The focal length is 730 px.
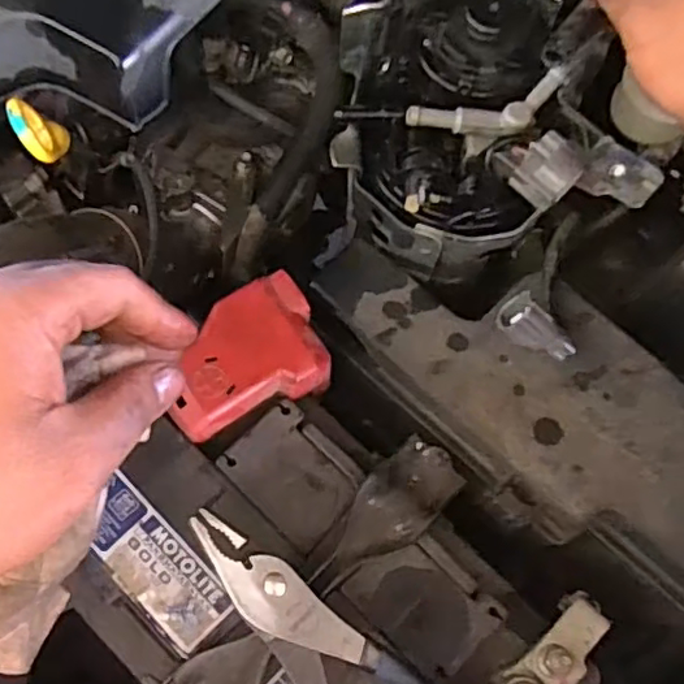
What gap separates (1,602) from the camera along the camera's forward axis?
0.23m

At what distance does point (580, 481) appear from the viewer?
1.306 feet

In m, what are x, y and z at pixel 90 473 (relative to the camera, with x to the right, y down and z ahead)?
(-0.075, 0.039, 0.205)

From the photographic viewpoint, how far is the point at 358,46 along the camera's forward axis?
40.4 centimetres

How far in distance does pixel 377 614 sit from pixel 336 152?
0.827 ft

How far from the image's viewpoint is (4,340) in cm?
19.5

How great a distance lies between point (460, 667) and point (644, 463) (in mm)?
149

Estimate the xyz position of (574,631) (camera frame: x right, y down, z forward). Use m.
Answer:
(0.114, 0.147, 0.371)

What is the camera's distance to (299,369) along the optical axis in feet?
1.24

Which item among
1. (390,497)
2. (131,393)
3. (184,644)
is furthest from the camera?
(390,497)

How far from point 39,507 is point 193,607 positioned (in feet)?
0.58

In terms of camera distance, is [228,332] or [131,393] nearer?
[131,393]

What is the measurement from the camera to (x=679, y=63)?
1.089 feet

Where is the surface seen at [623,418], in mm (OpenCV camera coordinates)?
(148, 44, 416)

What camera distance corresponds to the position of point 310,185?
53.8cm

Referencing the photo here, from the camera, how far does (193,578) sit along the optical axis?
0.35 meters

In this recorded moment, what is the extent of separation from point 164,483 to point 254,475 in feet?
0.15

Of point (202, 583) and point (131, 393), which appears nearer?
point (131, 393)

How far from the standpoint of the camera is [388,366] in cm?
42.3

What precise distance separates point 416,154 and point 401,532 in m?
0.19

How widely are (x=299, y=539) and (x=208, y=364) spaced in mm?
100

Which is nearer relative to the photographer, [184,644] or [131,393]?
[131,393]

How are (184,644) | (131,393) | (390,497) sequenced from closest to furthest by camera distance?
(131,393) < (184,644) < (390,497)
